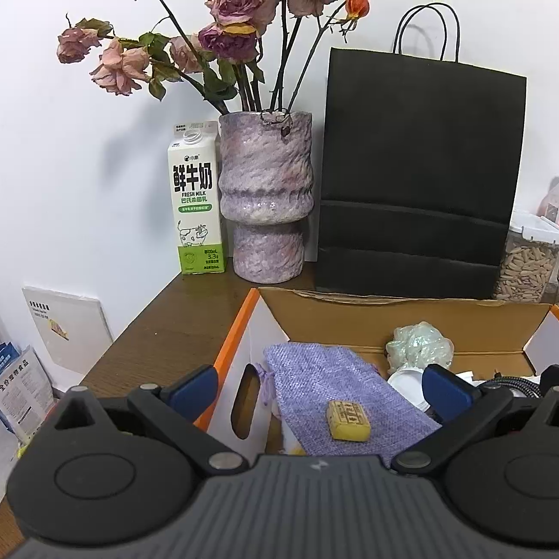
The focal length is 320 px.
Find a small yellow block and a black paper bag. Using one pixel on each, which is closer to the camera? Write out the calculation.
Small yellow block: pixel (349, 420), depth ≈ 17.7 cm
Black paper bag: pixel (418, 185), depth ≈ 37.9 cm
Compare the depths: 17.7 < 37.9
Closer: small yellow block
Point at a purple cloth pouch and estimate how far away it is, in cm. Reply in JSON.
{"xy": [324, 383], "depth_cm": 22.5}
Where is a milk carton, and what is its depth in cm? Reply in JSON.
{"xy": [197, 202], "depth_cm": 43.8}
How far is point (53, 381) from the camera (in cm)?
97.2
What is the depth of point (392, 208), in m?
0.397
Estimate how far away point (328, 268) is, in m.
0.440
